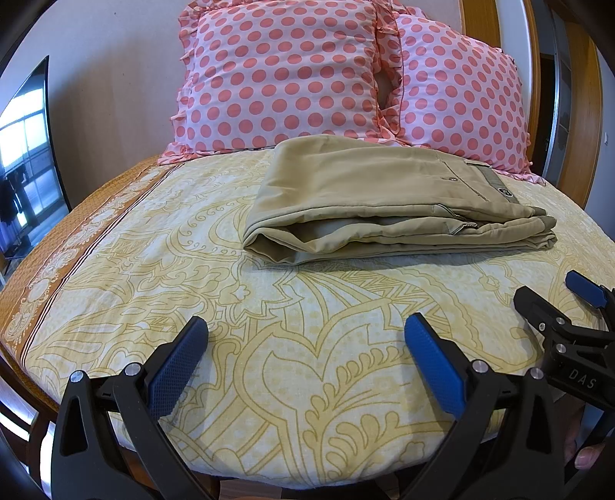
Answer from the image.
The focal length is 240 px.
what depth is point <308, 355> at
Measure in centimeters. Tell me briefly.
10.2 cm, roughly.

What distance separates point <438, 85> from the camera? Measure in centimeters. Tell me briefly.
I'd say 34.7 cm.

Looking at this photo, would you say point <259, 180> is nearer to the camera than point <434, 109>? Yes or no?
yes

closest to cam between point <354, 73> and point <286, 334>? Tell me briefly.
The closer one is point <286, 334>.

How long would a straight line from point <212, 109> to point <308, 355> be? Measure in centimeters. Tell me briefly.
Looks like 46.6 cm.

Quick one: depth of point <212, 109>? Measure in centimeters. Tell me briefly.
About 37.9 cm from the camera.

